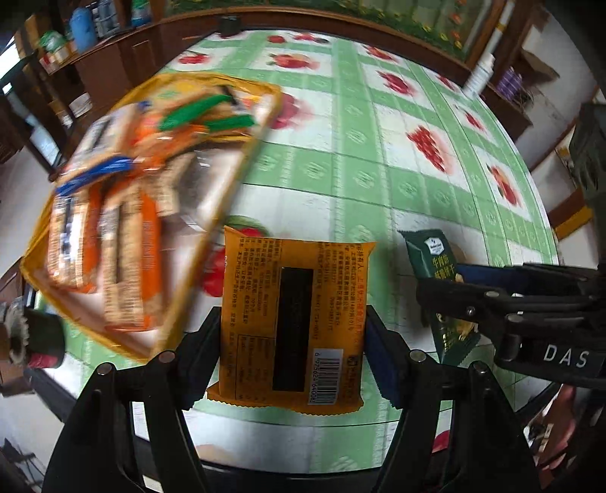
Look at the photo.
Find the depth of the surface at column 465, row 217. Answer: about 223 mm
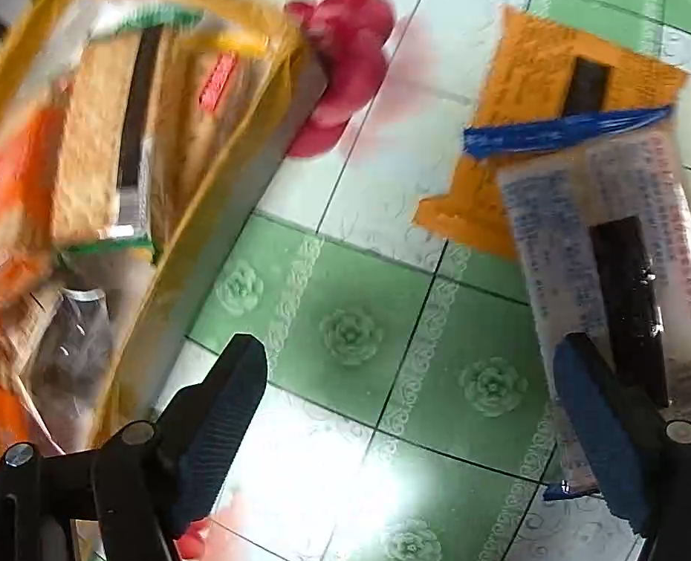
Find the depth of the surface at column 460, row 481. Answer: about 144 mm
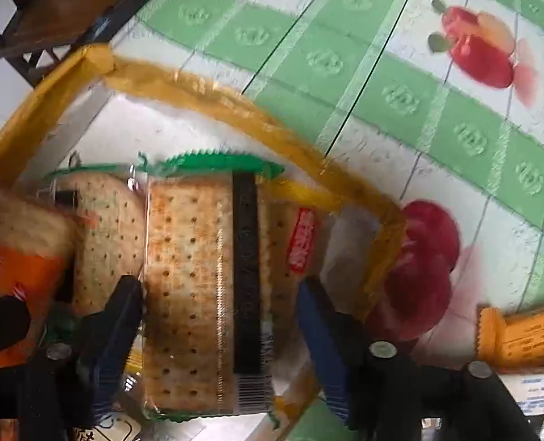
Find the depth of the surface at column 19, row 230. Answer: about 124 mm
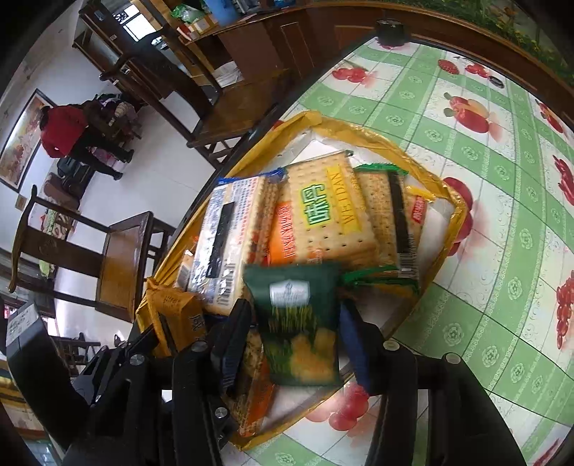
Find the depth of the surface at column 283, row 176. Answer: about 168 mm
